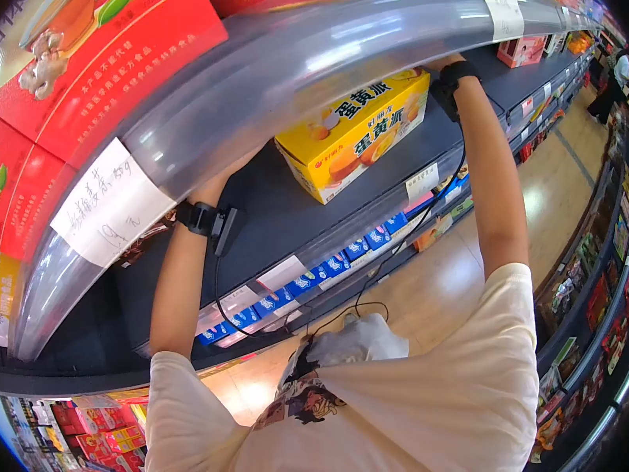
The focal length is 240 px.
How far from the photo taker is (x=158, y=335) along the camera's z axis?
245mm

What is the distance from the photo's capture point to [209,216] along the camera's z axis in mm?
268

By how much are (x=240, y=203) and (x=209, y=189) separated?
0.075 meters

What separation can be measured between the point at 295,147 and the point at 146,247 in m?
0.358

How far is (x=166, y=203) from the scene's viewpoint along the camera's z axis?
9.8cm

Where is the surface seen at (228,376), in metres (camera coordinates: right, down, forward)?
(-0.587, 0.973, 1.391)

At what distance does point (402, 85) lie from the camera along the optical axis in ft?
0.835

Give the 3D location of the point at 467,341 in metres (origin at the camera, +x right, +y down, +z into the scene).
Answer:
(0.154, 0.108, 0.192)

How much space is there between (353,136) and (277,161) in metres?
0.124

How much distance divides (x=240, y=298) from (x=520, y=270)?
361mm

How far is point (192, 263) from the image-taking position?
25.9 centimetres

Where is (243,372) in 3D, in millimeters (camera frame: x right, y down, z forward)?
(-468, 920, 1390)

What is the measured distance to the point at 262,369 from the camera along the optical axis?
1407 mm

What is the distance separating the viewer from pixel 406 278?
130.7 centimetres

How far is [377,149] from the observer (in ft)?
1.065

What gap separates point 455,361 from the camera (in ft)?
0.613
